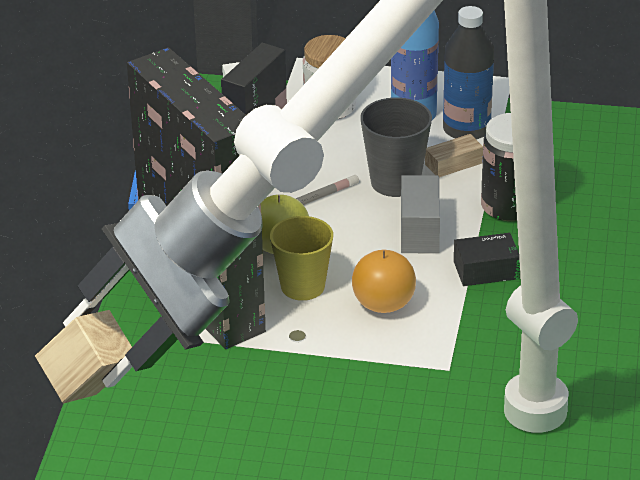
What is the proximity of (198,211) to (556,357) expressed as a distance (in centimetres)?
62.8

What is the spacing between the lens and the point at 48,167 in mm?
4052

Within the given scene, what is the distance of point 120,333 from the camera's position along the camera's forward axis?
1915mm

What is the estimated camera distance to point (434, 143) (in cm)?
274.3

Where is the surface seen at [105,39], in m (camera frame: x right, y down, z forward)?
(-0.441, -0.412, 4.402)

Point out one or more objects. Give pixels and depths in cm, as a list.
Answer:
- cup (302, 255): 244.3 cm
- bottle (468, 77): 268.8 cm

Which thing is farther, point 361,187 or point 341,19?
point 341,19

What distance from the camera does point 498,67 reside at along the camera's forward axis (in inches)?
169.29

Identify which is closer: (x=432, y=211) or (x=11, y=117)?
(x=432, y=211)

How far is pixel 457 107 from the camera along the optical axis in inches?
107.10

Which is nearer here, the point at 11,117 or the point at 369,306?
the point at 369,306

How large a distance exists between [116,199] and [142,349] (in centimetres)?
212.3

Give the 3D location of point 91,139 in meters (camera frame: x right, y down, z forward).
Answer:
(-0.440, -0.193, 4.122)

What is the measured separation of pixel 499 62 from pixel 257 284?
2.000 metres

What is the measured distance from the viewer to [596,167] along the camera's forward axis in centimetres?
269.8

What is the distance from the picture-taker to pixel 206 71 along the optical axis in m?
4.256

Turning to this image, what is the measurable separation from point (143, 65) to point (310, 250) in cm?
31.3

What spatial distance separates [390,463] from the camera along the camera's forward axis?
7.488 ft
